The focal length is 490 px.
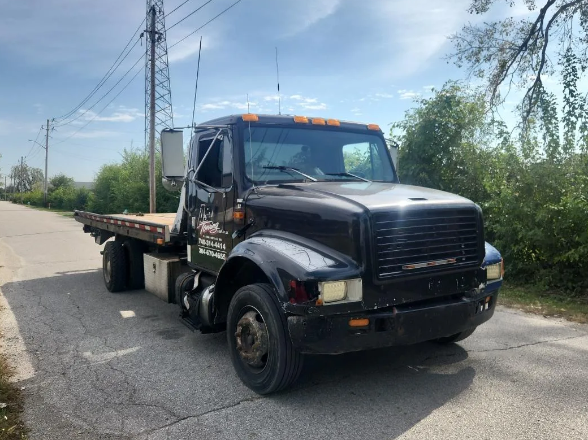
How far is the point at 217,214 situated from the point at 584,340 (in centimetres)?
423

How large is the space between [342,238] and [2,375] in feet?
11.0

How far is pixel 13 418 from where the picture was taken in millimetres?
3621

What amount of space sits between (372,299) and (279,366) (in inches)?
35.0

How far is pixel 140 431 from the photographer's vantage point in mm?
3438

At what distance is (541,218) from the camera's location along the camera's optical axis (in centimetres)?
774

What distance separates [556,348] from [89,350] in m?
4.92

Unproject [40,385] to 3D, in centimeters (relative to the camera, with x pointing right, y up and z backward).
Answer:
(-221, -145, -430)

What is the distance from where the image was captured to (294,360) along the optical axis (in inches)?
149

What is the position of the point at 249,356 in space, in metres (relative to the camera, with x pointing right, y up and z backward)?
(-0.37, -1.14, -4.09)

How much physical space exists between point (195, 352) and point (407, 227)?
8.82 ft

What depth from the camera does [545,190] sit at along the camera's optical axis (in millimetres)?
8145

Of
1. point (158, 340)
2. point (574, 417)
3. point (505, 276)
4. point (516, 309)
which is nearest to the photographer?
point (574, 417)

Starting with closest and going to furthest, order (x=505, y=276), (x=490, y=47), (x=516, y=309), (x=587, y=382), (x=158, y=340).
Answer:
(x=587, y=382)
(x=158, y=340)
(x=516, y=309)
(x=505, y=276)
(x=490, y=47)

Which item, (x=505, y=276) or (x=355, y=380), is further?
(x=505, y=276)

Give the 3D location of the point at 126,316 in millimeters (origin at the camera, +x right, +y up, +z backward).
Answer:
(-2269, -1315, -6697)

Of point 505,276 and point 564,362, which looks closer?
point 564,362

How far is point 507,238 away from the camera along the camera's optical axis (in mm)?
8423

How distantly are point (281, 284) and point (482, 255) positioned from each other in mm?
1816

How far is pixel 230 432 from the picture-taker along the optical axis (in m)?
3.41

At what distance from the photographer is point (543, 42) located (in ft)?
44.4

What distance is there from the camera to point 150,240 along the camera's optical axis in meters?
6.88
